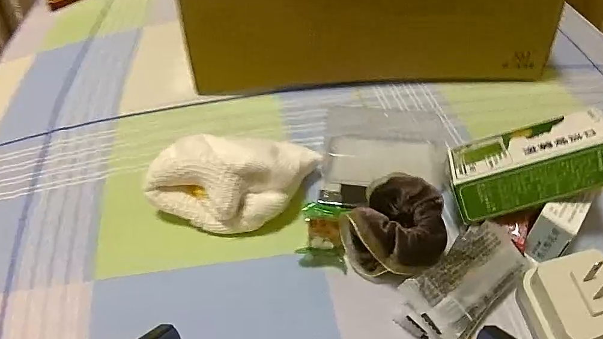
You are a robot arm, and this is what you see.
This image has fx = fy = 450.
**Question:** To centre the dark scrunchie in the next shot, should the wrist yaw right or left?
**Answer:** right

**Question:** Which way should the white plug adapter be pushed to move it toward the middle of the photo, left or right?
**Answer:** left

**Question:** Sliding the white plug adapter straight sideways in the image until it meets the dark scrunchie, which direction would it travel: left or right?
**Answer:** left

